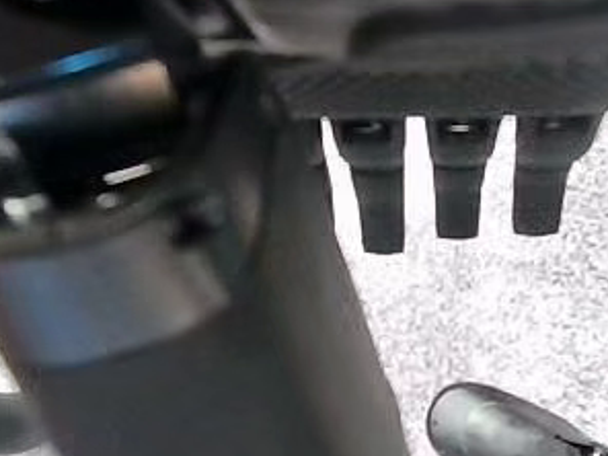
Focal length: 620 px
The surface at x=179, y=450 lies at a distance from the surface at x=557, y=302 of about 0.42 m.
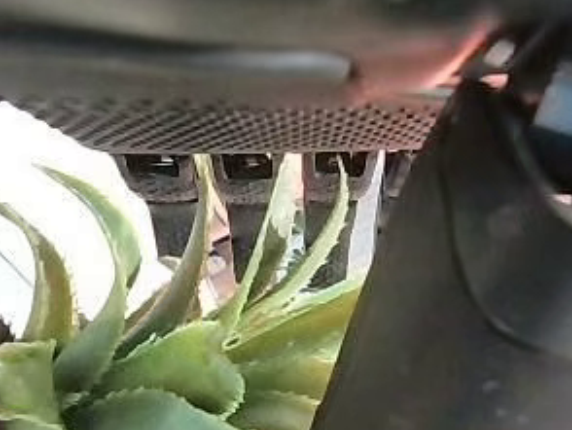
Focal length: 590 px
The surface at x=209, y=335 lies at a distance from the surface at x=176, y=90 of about 0.05 m.
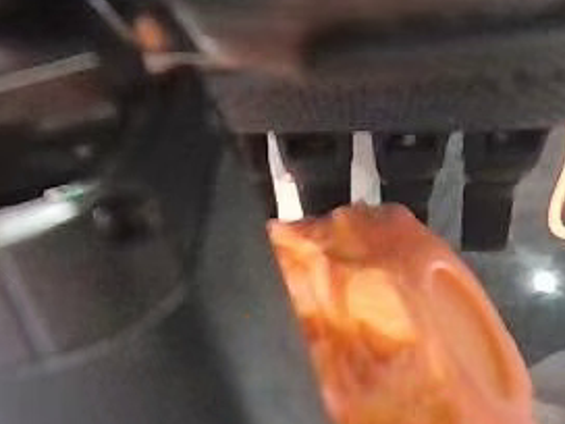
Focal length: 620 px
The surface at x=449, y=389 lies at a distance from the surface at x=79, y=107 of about 0.07 m.
